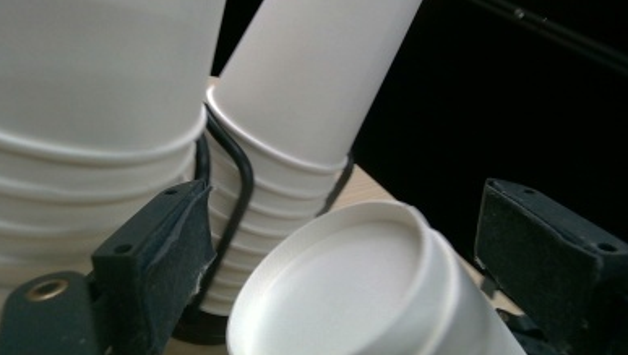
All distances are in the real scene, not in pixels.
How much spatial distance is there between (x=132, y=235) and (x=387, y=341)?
53mm

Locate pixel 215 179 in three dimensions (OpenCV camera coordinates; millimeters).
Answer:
(-50, 1, 179)

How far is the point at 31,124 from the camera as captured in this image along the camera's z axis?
0.09 metres

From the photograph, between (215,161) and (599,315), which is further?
(215,161)

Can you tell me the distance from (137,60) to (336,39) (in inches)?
3.49

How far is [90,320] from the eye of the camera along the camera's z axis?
0.05 m

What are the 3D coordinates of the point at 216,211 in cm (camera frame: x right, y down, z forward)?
(-5.1, 1.8, 18.3)

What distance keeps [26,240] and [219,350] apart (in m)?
0.15

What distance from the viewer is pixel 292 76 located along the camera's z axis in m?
0.16

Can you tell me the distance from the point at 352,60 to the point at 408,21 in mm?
35

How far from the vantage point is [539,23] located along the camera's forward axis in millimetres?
986

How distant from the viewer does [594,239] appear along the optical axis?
6.7 centimetres

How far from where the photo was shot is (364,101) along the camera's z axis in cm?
17.6

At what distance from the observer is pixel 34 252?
0.10 meters

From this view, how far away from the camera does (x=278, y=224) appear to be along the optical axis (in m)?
0.19

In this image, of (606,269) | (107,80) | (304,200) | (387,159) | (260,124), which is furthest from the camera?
(387,159)

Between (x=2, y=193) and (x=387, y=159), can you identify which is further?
(x=387, y=159)

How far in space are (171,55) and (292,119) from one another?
0.245 ft

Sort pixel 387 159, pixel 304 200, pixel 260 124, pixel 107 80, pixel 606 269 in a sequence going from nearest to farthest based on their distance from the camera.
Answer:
pixel 606 269
pixel 107 80
pixel 260 124
pixel 304 200
pixel 387 159

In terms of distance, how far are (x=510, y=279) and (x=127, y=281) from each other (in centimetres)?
8.4

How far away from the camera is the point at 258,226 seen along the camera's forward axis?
7.41 inches

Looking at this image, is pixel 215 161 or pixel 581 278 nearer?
pixel 581 278

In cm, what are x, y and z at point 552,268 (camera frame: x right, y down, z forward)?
(4.9, 1.9, 7.2)
